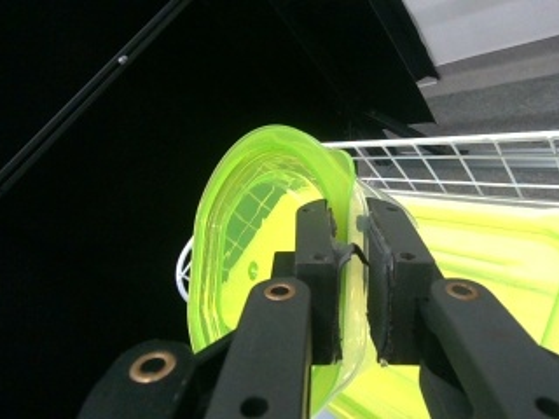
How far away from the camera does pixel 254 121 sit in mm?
1346

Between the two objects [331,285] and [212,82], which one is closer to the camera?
[331,285]

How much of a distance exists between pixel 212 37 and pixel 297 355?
129.9cm

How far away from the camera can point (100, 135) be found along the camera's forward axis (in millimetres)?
1082

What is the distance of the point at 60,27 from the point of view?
1.003m

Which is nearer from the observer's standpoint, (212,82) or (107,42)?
(107,42)

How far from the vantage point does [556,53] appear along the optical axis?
1.425 meters

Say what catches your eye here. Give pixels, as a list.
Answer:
- tray [503,254]
- bowl [236,236]

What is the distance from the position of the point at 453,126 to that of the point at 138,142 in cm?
124.3

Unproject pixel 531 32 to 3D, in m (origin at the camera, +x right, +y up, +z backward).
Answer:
(1.025, 0.722, -1.444)

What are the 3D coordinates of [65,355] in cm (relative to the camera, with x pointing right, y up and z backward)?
(-60.6, -41.6, -113.5)

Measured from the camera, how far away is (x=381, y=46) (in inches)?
48.90

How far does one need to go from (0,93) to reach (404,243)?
45.34 inches

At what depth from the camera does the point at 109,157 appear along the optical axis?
1107mm

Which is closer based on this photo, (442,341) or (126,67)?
(442,341)

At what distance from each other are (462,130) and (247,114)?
898 mm

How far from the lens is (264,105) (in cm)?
135.7

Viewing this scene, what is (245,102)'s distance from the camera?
4.306 ft
